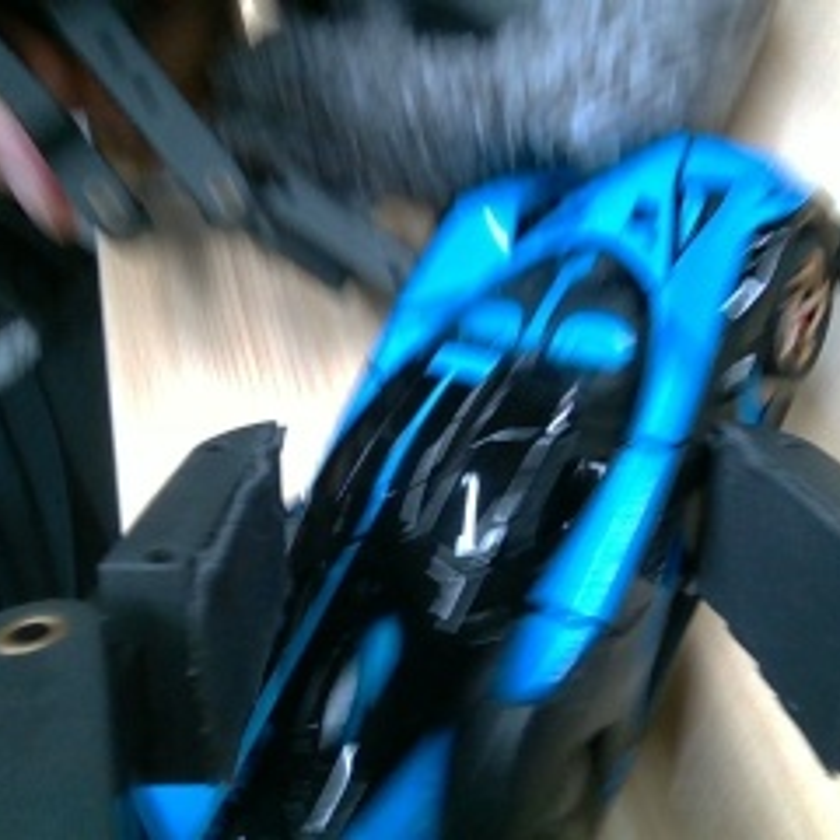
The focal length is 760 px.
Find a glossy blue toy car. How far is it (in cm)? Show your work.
Location: (607, 323)
Endpoints: (340, 435), (689, 614)
Span in the image = √((689 - 340)² + (614 - 435)²) = 392 px
Physical span ≈ 5.0 cm
Depth = focal length × physical span / span in the image = 760 × 5.0 / 392 = 9.7 cm
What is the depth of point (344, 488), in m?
0.099
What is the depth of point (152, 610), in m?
0.064
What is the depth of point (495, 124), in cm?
14.3
